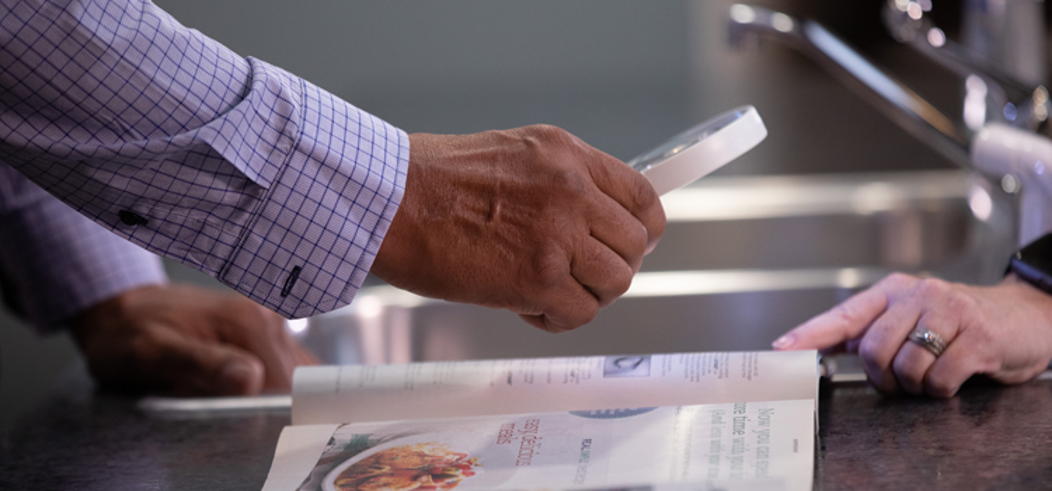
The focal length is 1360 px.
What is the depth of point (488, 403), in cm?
62.9
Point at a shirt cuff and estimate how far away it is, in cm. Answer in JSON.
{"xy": [321, 205], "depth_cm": 59.1}
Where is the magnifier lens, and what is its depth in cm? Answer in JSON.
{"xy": [685, 140], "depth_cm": 65.3}
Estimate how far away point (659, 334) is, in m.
0.974
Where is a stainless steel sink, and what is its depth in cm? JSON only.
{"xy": [714, 272], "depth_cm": 104.0}
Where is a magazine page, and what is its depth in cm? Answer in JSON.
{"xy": [549, 385], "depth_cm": 62.5}
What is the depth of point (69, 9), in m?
0.559
